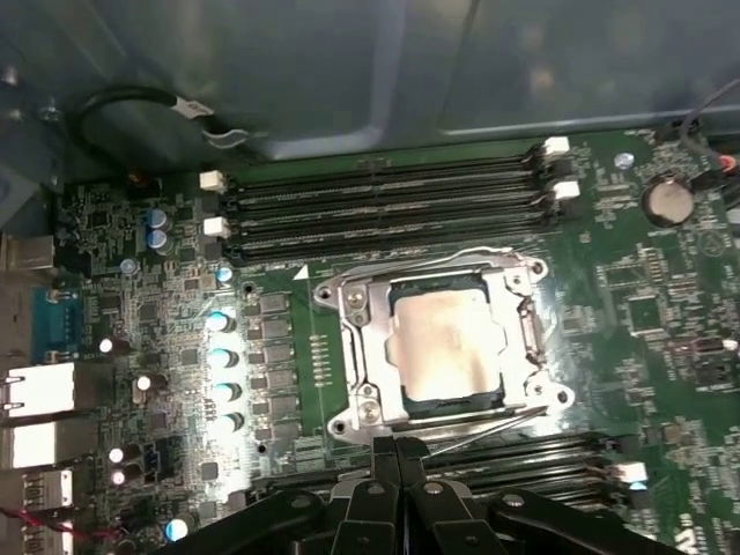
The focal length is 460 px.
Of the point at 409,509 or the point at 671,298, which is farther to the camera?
the point at 671,298

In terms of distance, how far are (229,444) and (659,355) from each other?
0.612 ft

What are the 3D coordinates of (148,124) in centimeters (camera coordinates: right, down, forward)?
(-8.0, -5.8, 16.7)

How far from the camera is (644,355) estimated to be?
0.198 m

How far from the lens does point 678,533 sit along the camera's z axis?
0.185 meters

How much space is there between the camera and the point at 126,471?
0.559 ft

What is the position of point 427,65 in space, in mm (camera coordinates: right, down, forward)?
(21, -75, 158)

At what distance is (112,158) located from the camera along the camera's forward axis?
17.6 cm

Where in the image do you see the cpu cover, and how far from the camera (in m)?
(368,348), 0.188 m

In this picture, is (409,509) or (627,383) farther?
(627,383)

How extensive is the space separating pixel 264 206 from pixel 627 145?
0.566ft

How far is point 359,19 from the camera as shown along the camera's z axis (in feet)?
0.445

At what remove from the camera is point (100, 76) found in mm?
143

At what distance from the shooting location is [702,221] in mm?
211

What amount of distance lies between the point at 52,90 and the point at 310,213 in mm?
100

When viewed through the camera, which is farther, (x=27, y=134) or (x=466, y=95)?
(x=466, y=95)

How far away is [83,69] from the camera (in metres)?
0.139

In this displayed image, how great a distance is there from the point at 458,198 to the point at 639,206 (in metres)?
0.085
